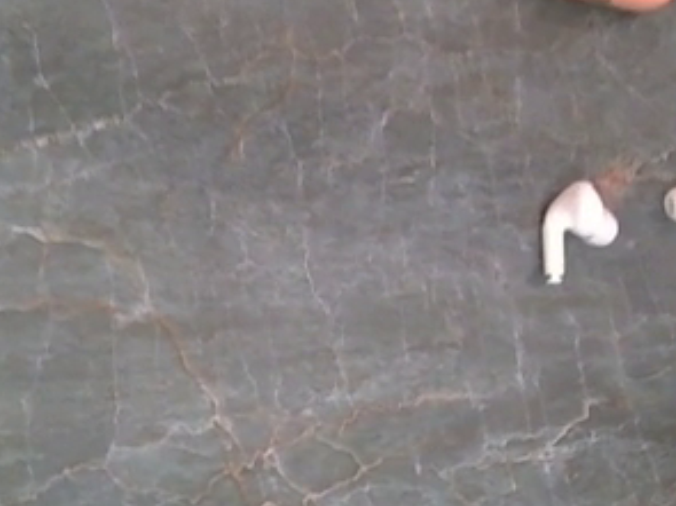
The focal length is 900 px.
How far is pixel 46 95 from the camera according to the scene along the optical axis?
0.823 feet

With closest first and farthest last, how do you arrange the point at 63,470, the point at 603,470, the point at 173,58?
the point at 63,470 < the point at 173,58 < the point at 603,470

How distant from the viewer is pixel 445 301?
0.28 m

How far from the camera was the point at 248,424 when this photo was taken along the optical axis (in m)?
0.25

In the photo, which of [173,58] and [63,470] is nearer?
[63,470]

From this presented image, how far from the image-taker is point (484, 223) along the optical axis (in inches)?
11.10

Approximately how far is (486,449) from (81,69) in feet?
0.53

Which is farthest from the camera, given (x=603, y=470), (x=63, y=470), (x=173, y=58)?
(x=603, y=470)

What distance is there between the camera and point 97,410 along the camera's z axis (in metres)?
0.24

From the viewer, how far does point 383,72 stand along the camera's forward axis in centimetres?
28.0

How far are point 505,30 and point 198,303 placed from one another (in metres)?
0.13

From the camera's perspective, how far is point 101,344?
0.25 metres

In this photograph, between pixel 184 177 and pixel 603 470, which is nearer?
pixel 184 177

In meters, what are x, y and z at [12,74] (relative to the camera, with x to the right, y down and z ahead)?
(-0.089, -0.049, 0.249)

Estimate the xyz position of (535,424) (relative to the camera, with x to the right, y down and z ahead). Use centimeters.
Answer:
(6.1, 5.3, 27.8)

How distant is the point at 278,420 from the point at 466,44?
0.13 meters

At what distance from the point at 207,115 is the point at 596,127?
0.13 m

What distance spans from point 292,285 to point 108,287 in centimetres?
5.1

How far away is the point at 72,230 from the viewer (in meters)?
0.25

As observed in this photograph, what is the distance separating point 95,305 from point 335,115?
0.09 meters

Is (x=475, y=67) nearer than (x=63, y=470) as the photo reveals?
No

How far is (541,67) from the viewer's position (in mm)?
296

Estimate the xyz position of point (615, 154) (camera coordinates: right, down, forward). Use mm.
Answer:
(93, -33, 299)
